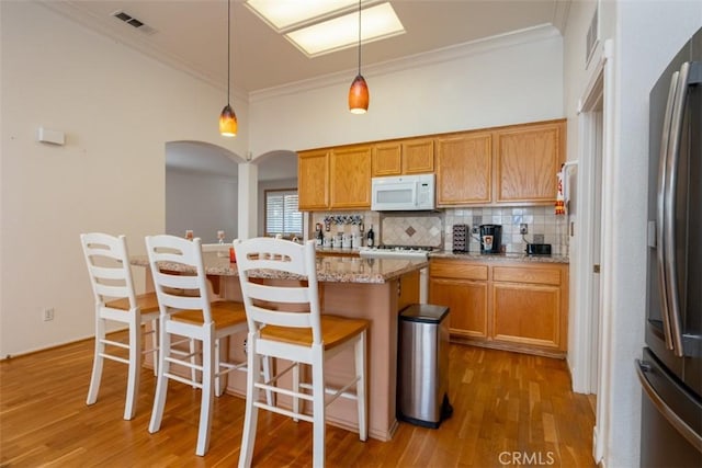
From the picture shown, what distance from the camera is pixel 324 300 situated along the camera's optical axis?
6.72 feet

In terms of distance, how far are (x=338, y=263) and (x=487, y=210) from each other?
2.43 m

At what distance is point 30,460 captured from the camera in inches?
65.7

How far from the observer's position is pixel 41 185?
311 cm

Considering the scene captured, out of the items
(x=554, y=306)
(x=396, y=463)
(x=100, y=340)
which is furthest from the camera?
(x=554, y=306)

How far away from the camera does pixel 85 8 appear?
3.24m

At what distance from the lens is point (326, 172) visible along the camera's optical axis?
4551 millimetres

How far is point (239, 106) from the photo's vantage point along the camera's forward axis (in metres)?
5.19

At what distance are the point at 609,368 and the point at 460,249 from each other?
7.89ft

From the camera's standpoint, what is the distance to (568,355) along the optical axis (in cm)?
282

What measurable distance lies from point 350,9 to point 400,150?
1.52 meters

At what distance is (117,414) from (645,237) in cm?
289

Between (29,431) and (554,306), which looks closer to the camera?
(29,431)

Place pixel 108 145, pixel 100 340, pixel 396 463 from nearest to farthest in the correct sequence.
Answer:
pixel 396 463 → pixel 100 340 → pixel 108 145

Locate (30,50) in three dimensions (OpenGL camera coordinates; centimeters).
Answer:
(-280, 160, -303)

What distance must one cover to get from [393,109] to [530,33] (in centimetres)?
161

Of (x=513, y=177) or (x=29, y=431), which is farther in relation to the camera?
(x=513, y=177)

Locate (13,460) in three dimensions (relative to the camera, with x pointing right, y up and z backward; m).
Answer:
(-1.62, -1.09, -1.67)

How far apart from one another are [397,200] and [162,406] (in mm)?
2931

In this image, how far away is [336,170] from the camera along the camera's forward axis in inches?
176

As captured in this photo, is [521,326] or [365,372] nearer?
[365,372]

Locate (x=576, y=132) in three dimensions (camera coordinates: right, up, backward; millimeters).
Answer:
(1686, 763, -2598)

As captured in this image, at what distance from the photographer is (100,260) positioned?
11.6ft
